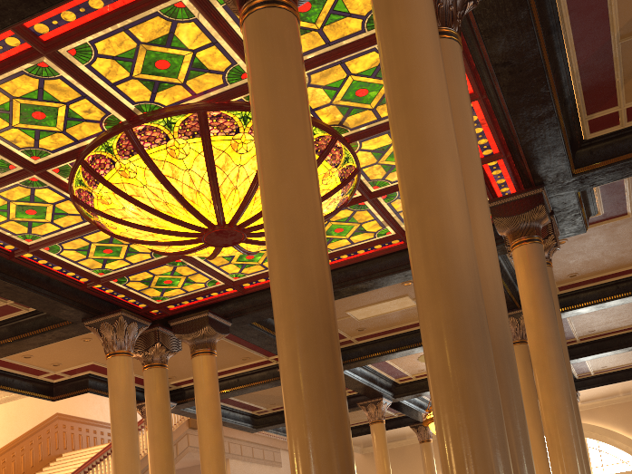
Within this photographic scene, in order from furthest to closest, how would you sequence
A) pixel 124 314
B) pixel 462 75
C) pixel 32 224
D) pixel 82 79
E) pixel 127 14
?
pixel 124 314 → pixel 32 224 → pixel 82 79 → pixel 127 14 → pixel 462 75

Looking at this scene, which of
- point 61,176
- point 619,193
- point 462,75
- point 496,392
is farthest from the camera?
point 619,193

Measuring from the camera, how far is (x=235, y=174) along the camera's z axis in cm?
768

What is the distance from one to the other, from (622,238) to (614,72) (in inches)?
173

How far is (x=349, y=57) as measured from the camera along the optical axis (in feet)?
23.1

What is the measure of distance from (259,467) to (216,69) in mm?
18025

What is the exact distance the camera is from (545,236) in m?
9.57

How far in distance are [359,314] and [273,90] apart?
28.1ft

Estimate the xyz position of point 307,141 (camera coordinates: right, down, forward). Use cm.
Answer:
(-6, -53, 479)

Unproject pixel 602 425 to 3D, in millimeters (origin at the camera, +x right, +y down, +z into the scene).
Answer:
(9026, 5772, 23672)

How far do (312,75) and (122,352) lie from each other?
17.2 feet

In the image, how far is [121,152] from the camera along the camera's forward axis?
7.54 meters

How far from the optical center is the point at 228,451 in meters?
21.5

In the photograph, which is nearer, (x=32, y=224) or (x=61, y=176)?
(x=61, y=176)

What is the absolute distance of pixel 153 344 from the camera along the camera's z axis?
448 inches

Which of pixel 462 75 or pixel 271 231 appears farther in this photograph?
pixel 462 75

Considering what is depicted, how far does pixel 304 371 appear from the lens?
13.7 feet

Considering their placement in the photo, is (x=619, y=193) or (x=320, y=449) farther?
(x=619, y=193)

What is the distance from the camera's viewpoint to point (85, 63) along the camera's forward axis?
672 centimetres

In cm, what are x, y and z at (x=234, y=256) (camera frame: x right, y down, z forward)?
(-105, 27, 1037)

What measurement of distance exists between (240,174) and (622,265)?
7.42 m

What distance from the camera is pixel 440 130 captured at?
14.4ft

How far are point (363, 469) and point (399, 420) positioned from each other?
559 centimetres
